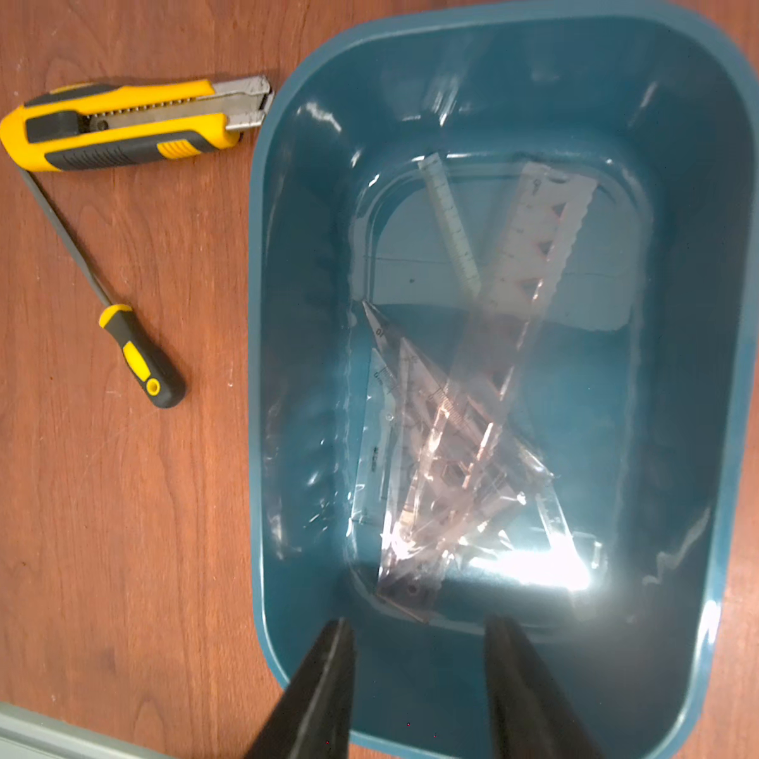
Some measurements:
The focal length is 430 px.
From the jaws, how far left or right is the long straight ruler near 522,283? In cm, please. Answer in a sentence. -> The left-right offset of the long straight ruler near 522,283 with respect to the end effector is 4.5 cm right.
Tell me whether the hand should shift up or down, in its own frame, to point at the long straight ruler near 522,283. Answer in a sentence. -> In gripper coordinates, the vertical direction toward the long straight ruler near 522,283 is up.
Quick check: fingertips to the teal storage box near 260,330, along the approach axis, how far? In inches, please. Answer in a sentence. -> Along where the gripper points, the separation between its tips and the teal storage box near 260,330 is 3.4 in.
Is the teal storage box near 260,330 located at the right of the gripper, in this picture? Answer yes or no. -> No
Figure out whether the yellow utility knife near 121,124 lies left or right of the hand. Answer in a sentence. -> The lateral correction needed for the yellow utility knife near 121,124 is to the left.
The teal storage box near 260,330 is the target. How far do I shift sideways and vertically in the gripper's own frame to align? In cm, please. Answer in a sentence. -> The in-plane displacement from the gripper axis to the teal storage box near 260,330 amounts to 6.1 cm left and 3.4 cm up.
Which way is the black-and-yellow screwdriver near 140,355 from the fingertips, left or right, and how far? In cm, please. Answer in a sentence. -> In the left-right direction, the black-and-yellow screwdriver near 140,355 is displaced from the claw by 15.8 cm left.
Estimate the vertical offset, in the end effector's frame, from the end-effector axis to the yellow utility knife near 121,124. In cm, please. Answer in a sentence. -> In the tool frame, the vertical correction needed to align with the yellow utility knife near 121,124 is 10.1 cm up.
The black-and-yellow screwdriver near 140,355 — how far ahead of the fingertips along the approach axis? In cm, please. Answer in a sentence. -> The fingertips would draw even with the black-and-yellow screwdriver near 140,355 after a forward move of 15.5 cm.
